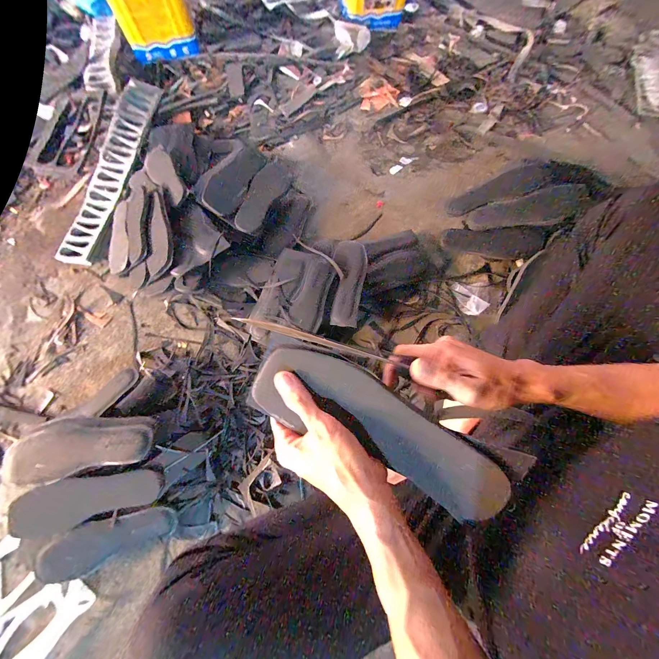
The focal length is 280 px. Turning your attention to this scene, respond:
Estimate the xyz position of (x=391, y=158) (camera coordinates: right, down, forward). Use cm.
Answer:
(21.9, -60.0, 97.2)

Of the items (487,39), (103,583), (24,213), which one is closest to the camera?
(103,583)

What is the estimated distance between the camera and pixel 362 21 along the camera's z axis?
103.9 cm

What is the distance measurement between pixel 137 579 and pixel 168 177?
94.3cm

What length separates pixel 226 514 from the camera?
57.3 centimetres

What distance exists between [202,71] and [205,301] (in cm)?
96.1

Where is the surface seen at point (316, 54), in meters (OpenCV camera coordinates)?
(-0.049, -1.006, 1.014)

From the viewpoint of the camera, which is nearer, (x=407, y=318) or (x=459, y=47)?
(x=407, y=318)

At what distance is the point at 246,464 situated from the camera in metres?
0.603

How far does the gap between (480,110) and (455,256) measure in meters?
0.690

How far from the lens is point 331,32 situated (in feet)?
3.332

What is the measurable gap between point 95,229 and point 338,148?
31.36 inches

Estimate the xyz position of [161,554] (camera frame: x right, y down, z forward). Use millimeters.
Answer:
(-326, 436, 539)

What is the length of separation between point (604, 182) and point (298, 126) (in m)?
0.906

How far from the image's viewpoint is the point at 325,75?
3.415ft

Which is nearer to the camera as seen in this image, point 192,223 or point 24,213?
point 192,223

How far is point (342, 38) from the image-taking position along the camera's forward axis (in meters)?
1.025

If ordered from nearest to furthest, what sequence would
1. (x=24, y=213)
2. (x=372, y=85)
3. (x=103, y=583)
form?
(x=103, y=583) < (x=24, y=213) < (x=372, y=85)

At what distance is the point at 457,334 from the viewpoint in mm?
715

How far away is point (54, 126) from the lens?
92.4 centimetres

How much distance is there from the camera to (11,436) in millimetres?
627

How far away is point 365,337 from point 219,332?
37.4 cm

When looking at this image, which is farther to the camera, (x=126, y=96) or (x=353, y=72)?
(x=353, y=72)
